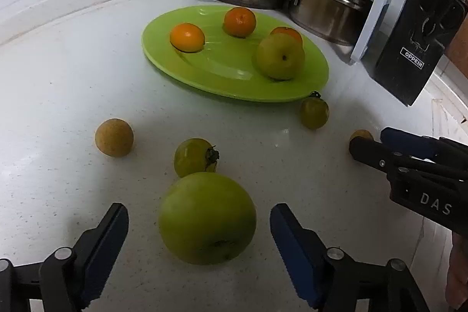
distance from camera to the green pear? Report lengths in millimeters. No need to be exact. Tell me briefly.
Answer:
The green pear appears at a camera distance of 205 mm.
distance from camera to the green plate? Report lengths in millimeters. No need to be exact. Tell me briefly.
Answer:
The green plate appears at a camera distance of 208 mm.
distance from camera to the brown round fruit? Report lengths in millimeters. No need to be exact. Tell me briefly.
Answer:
The brown round fruit appears at a camera distance of 154 mm.
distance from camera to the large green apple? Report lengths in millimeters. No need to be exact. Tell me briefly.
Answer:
The large green apple appears at a camera distance of 102 mm.
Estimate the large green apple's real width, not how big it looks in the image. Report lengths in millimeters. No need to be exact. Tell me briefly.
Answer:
The width of the large green apple is 48 mm.
